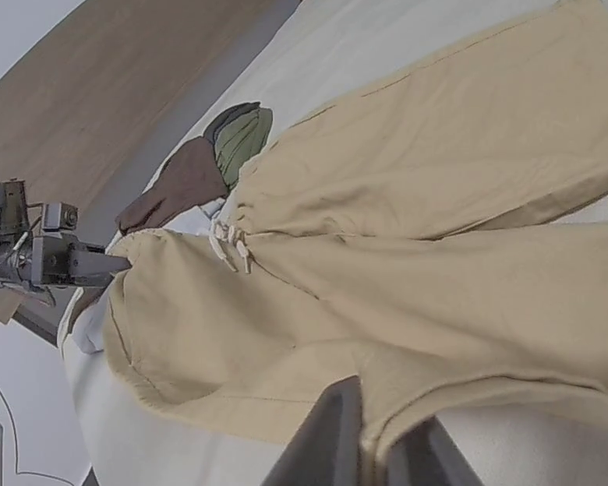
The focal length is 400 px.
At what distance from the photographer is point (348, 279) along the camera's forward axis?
25.8 cm

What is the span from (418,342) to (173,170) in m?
0.627

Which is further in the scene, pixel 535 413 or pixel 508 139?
pixel 508 139

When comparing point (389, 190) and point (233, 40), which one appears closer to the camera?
point (389, 190)

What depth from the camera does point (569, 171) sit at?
189 mm

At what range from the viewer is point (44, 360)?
1030 millimetres

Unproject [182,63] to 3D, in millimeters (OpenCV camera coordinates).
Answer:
(-379, -521, 1124)

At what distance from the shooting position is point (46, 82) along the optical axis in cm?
94.2

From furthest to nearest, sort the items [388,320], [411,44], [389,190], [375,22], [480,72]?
[375,22] → [411,44] → [480,72] → [389,190] → [388,320]

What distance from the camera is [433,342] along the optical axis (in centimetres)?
19.0

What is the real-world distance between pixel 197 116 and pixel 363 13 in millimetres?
641

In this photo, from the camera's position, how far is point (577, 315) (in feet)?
0.473

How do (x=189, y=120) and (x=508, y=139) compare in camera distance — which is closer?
(x=508, y=139)

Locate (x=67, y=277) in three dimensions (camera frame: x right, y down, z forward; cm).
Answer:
(-27.1, 4.6, 44.2)

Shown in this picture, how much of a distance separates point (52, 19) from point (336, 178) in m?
1.130

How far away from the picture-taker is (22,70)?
0.909m

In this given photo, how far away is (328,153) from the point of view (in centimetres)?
41.0

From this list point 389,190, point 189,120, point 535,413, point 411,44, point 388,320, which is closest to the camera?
point 535,413

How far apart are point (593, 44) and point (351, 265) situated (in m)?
0.243

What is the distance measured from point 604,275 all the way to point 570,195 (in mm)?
65

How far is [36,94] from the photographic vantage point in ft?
3.060

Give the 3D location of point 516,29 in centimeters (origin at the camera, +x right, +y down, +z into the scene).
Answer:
(19.8, -19.8, 31.2)

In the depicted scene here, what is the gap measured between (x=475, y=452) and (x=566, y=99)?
224 mm
